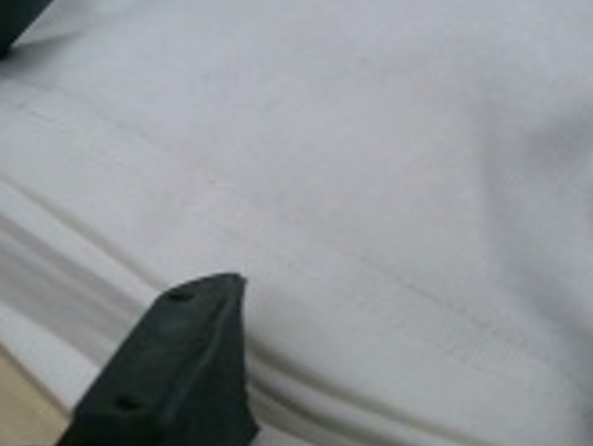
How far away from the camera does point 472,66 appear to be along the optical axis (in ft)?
0.391

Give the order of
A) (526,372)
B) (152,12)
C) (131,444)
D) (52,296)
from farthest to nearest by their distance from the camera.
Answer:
1. (152,12)
2. (52,296)
3. (526,372)
4. (131,444)

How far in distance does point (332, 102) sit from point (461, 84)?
20 mm

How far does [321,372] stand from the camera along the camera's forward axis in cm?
9.1

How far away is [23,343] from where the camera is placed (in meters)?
0.130

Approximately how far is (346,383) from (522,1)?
2.90 inches

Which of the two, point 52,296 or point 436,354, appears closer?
point 436,354

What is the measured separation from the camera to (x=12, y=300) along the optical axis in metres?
0.133

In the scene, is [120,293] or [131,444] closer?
[131,444]

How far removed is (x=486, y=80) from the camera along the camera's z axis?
0.380 ft

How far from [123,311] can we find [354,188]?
35 millimetres

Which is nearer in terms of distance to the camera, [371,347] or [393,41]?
[371,347]

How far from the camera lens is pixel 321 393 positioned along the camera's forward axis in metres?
0.091

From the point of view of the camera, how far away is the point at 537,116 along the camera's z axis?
10.9 cm

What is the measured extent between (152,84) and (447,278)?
6.0cm

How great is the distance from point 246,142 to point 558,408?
0.058m

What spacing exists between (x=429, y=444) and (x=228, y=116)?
0.060 meters

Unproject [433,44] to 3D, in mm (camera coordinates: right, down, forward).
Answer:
(22, -28, 125)

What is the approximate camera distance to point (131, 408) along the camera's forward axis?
67 millimetres

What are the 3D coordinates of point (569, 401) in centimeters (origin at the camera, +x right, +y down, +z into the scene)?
(3.2, 2.1, 8.7)

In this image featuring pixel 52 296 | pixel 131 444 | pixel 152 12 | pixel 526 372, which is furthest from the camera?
pixel 152 12

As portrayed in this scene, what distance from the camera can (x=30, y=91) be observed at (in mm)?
134

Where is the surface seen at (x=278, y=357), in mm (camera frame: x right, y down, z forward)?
(-2, 16, 93)
